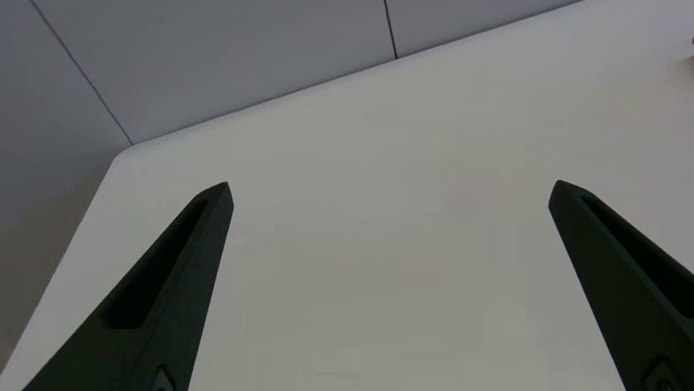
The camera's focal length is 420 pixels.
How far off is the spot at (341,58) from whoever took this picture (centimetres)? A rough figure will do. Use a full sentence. In camera coordinates, the spot at (341,58) has a depth of 61 centimetres.
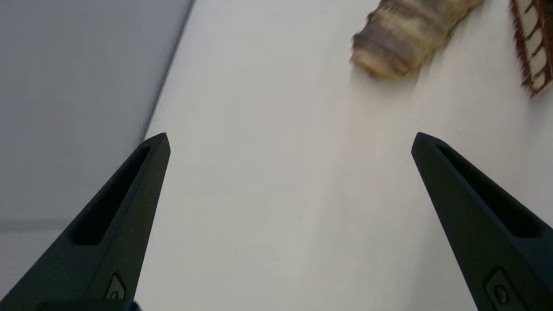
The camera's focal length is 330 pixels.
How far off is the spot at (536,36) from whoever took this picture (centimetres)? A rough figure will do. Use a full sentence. In camera coordinates, the spot at (536,36) has a depth of 26 centimetres.
